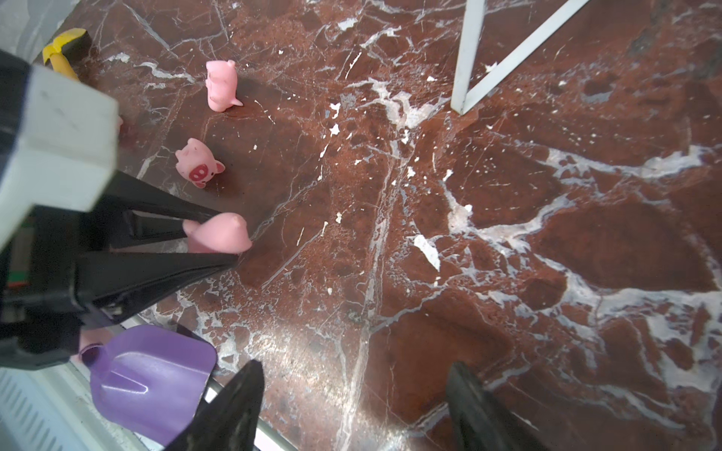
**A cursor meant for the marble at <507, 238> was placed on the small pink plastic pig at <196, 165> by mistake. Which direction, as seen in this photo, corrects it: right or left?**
right

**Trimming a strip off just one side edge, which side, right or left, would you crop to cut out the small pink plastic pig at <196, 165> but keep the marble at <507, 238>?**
left

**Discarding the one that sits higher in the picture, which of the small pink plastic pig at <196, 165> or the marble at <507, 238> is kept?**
the marble

